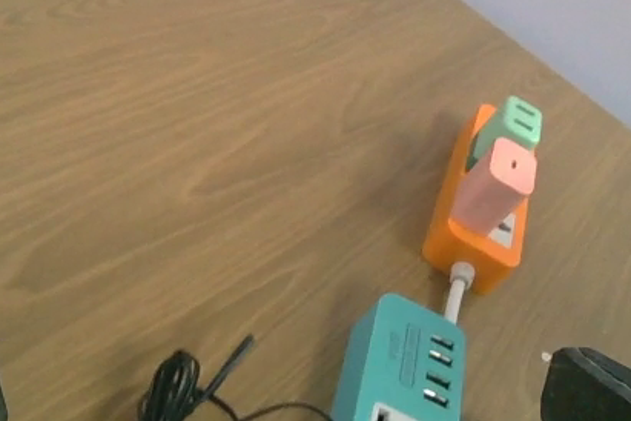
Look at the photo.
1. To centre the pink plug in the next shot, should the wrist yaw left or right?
right
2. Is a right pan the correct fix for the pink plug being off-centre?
yes
